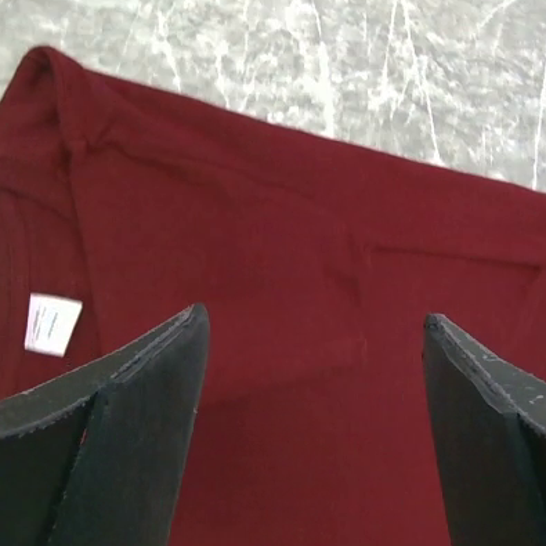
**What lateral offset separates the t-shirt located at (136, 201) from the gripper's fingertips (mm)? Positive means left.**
+125

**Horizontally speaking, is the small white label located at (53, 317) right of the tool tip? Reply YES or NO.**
NO

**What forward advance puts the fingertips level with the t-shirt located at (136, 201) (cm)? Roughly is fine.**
17

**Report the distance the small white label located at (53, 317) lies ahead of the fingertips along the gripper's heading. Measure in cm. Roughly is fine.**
9

